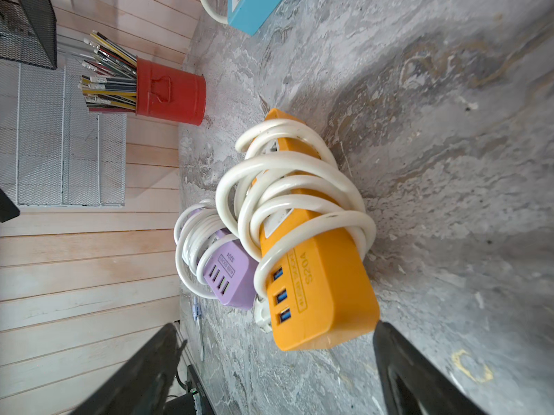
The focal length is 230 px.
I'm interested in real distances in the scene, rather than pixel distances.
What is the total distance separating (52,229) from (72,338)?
0.266 meters

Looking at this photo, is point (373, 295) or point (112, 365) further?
point (112, 365)

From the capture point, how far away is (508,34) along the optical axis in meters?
0.093

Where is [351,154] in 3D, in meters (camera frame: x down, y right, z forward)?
(-0.035, 0.052, 0.160)

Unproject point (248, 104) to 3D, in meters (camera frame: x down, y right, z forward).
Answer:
(-0.124, -0.037, 0.298)

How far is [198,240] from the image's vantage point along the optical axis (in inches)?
10.41

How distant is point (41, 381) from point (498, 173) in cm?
91.2

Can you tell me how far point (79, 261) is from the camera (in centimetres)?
61.3

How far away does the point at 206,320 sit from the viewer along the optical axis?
1.513 feet

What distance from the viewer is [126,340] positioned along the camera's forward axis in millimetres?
667

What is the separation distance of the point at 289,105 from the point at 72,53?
2.152ft

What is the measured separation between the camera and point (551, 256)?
0.085 metres

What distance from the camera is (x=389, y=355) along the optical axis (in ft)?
0.269

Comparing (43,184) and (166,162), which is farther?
(166,162)

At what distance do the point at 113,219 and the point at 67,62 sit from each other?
371 mm

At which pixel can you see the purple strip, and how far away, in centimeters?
(227, 277), 23.3 centimeters

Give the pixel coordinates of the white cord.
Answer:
(277, 162)

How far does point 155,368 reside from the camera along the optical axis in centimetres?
7.8

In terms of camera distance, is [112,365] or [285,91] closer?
[285,91]
